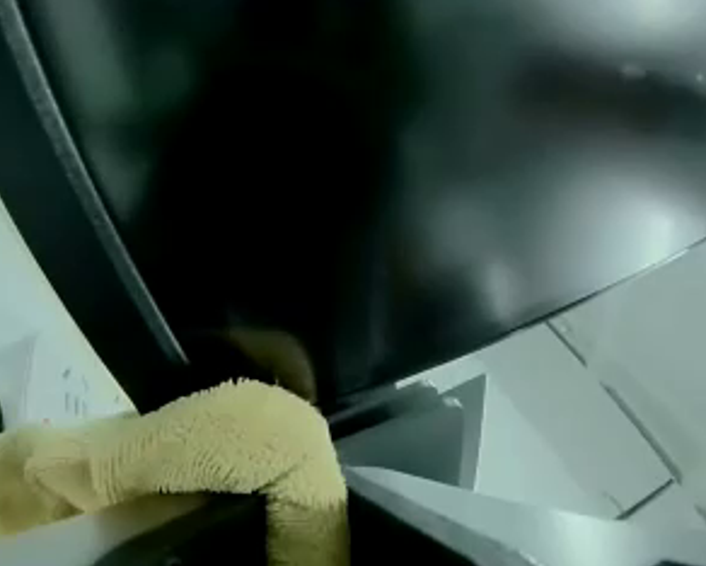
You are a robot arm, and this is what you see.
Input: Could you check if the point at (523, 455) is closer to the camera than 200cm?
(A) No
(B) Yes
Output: A
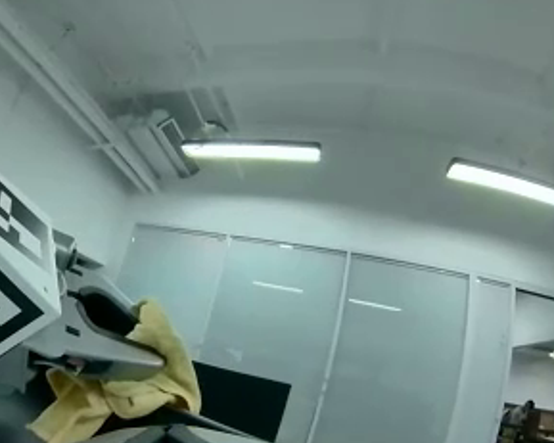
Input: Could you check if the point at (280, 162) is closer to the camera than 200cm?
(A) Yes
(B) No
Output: B
